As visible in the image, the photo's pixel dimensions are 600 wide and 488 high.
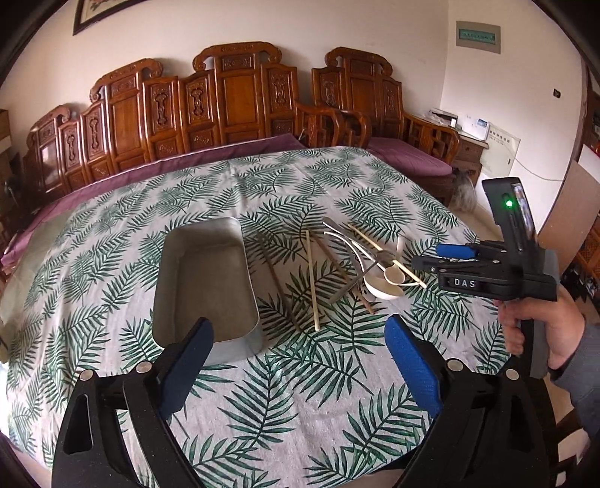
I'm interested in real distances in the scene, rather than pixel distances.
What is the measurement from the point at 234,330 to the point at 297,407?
120 mm

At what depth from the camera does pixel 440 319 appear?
0.913 feet

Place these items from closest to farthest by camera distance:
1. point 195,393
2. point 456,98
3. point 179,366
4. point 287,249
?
point 179,366
point 195,393
point 287,249
point 456,98

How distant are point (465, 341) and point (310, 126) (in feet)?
3.666

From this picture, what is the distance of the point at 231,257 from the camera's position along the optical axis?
35.1 centimetres

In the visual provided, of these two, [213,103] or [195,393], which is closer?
[195,393]

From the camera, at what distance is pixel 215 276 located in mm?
323

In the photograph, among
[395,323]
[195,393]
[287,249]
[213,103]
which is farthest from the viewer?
[213,103]

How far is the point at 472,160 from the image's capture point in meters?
1.250

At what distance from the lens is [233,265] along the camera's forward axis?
1.116 ft

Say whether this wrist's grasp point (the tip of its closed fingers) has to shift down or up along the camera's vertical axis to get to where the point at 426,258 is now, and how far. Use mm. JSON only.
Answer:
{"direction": "up", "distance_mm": 31}

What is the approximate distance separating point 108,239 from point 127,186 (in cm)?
29.7

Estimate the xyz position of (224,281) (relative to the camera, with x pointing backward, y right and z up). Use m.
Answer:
(-0.318, -0.108, -0.037)

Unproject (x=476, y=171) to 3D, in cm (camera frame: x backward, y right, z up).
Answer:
(-132.4, 138.2, 65.6)

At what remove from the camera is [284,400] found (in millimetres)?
206

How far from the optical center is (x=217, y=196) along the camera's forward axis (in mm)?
499

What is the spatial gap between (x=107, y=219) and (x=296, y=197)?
0.501 meters

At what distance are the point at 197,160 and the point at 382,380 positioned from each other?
1148mm

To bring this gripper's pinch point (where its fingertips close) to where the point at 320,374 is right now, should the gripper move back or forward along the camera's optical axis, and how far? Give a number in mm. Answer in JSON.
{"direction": "forward", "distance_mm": 99}

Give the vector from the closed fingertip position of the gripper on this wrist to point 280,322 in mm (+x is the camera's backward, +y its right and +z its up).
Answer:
(-148, -24, -48)

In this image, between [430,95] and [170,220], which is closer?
[170,220]

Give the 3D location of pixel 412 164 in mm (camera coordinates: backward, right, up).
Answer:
(-988, 560, 452)

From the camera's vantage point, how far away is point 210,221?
34.2cm

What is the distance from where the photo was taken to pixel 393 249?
385mm

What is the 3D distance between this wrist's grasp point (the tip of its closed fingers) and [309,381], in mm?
138

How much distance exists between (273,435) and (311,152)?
752 millimetres

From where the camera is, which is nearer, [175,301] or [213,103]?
[175,301]
